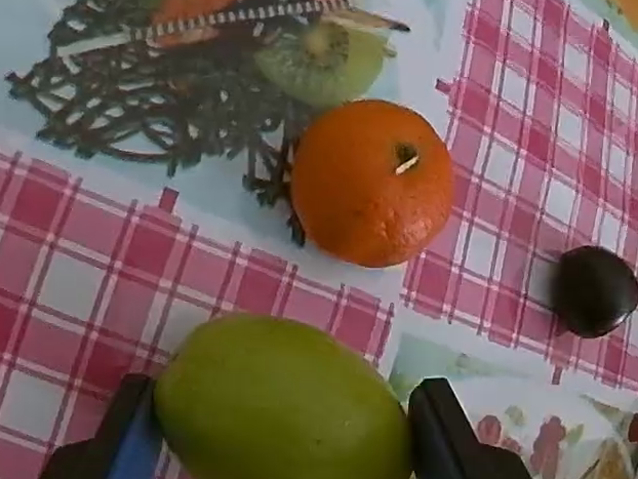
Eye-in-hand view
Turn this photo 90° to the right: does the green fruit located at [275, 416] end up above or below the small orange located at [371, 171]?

above

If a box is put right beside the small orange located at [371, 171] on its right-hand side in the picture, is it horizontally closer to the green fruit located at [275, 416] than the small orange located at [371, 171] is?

no

